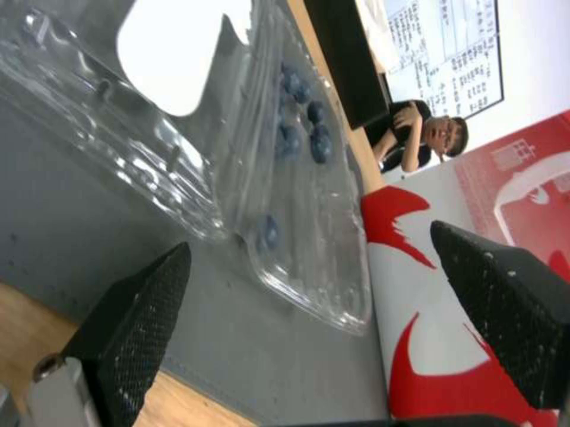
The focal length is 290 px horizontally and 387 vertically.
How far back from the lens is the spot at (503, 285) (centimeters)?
7.9 cm
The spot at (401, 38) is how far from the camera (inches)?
97.4 in
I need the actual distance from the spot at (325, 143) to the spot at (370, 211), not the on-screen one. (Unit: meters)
0.221 m
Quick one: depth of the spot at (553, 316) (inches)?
2.6 in
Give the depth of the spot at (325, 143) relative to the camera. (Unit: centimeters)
24.9 cm
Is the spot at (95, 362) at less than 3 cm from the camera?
no
